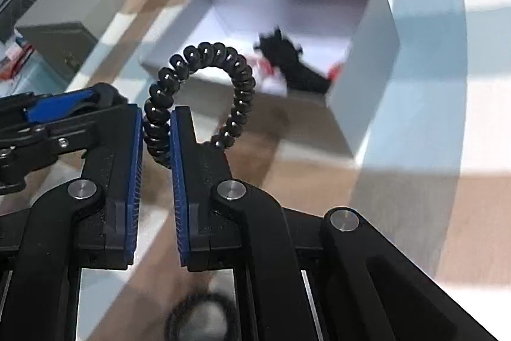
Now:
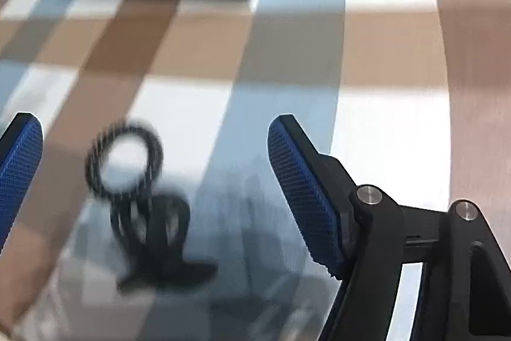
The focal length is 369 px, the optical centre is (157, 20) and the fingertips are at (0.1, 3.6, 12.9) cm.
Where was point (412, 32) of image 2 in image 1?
out of view
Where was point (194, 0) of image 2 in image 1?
[294, 144]
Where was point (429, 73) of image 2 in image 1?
out of view
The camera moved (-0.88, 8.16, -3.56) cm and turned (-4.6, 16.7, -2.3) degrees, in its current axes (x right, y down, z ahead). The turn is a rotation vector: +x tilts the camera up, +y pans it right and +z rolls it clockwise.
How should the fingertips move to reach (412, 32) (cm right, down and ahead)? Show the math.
In image 1: out of view, so can't triangulate
Depth by eye ≈ 18.0 cm
Right of the camera ≈ 15.1 cm
Down from the camera ≈ 0.7 cm
Offset = (right, down, depth) - fingertips = (15.1, 0.7, 18.0) - (0.1, 3.6, 12.9) = (15.0, -2.9, 5.1) cm
Would the fingertips close on that exact spot? no
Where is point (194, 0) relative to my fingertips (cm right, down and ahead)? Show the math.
In image 1: (294, 144)
Lens distortion: too large to triangulate
Depth by eye ≈ 28.5 cm
Right of the camera = (x - centre x) · depth / focal length = (194 - 157) · 28.5 / 369 = 2.9 cm
Down from the camera = (y - centre y) · depth / focal length = (0 - 20) · 28.5 / 369 = -1.5 cm
Offset = (right, down, depth) - fingertips = (2.9, -1.5, 28.5) - (0.1, 3.6, 12.9) = (2.8, -5.1, 15.6) cm
Would the fingertips close on that exact spot? no
